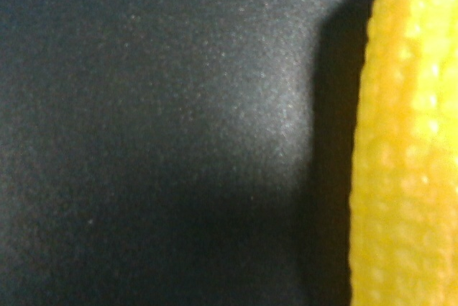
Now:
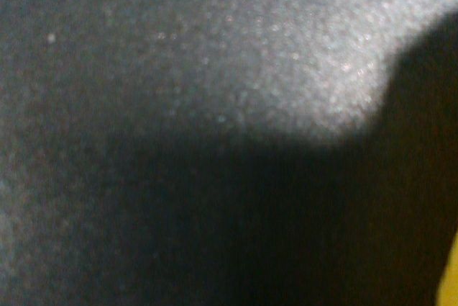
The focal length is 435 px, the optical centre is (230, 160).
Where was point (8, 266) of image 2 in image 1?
[188, 116]
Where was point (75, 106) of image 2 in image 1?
[217, 30]
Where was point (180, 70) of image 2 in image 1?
[271, 6]
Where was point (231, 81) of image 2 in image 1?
[299, 10]
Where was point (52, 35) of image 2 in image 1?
out of view
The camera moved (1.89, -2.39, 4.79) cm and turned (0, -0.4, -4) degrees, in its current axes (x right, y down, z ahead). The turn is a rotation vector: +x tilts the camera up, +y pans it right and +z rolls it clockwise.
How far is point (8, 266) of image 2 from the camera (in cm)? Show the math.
Same point in image 1: (188, 116)
Lens distortion: small
With the camera's turn undone = (188, 116) rotated by (0, 0.4, 4) degrees = (194, 113)
Disparity in x = 194 - 8 = 186 px
Pixels from centre = 194 - 230 = -36 px
Depth = (focal length * move right - pixels from centre * move ahead) / disparity = (435 * 1.89 - (-36) * 4.79) / 186 = (822.15 - (-172.44)) / 186 = 994.59 / 186 = 5.3 cm
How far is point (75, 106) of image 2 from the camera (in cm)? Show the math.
Same point in image 1: (217, 30)
Lens distortion: small
With the camera's turn undone = (217, 30) rotated by (0, 0.4, 4) degrees = (229, 30)
Disparity in x = 229 - 75 = 154 px
Pixels from centre = 229 - 230 = -1 px
Depth = (focal length * move right - pixels from centre * move ahead) / disparity = (435 * 1.89 - (-1) * 4.79) / 154 = (822.15 - (-4.79)) / 154 = 826.94 / 154 = 5.4 cm
